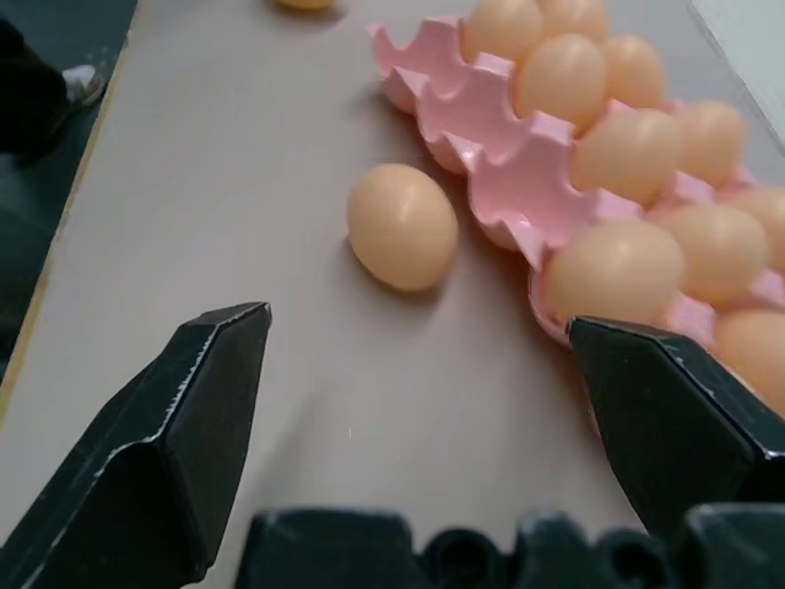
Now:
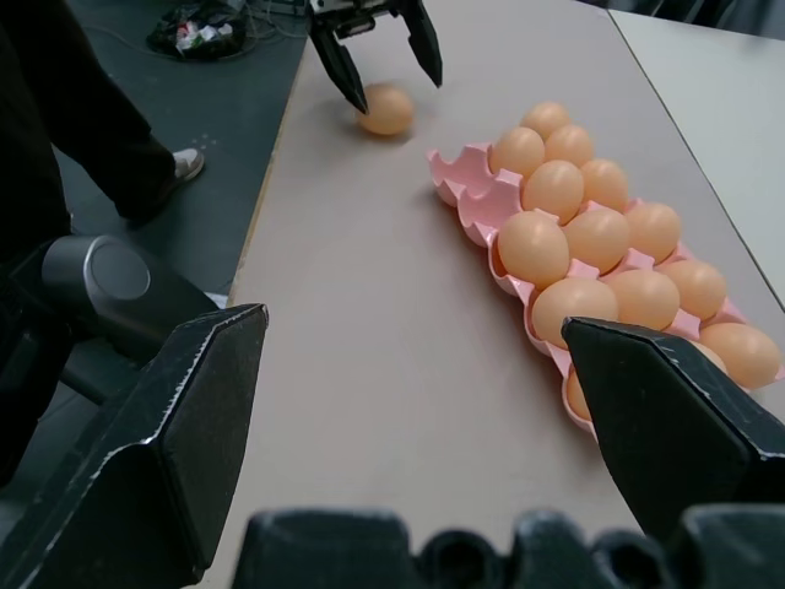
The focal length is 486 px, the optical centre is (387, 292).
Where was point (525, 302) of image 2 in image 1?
[534, 263]
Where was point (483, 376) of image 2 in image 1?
[470, 384]
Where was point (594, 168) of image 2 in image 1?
[618, 49]
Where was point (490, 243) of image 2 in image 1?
[469, 167]
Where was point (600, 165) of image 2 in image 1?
[626, 43]
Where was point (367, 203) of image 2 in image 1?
[276, 109]
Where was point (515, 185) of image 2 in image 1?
[504, 76]
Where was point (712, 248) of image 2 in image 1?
[751, 168]
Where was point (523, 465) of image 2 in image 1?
hidden
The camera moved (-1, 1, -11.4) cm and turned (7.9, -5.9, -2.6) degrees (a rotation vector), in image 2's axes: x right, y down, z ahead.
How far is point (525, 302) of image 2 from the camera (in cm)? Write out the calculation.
In image 1: (534, 263)
Lens distortion: small
Without the rotation = (534, 263) rotated by (-7.9, 5.9, 2.6) degrees = (591, 338)
Parallax in x = 591 − 525 = 66 px
Pixels from centre = 591 − 387 = 204 px
Depth = (focal length × move right − pixels from centre × move ahead) / parallax = (486 × (-1) − 204 × (-11.4)) / 66 = (-486 − (-2325.6)) / 66 = 1839.6 / 66 = 27.9 cm
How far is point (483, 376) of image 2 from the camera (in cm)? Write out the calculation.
In image 1: (470, 384)
Lens distortion: small
Without the rotation = (470, 384) rotated by (-7.9, 5.9, 2.6) degrees = (521, 464)
Parallax in y = 464 − 376 = 88 px
Pixels from centre = 464 − 292 = 172 px
Depth = (focal length × move down − pixels from centre × move ahead) / parallax = (486 × 1 − 172 × (-11.4)) / 88 = (486 − (-1960.8)) / 88 = 2446.8 / 88 = 27.8 cm
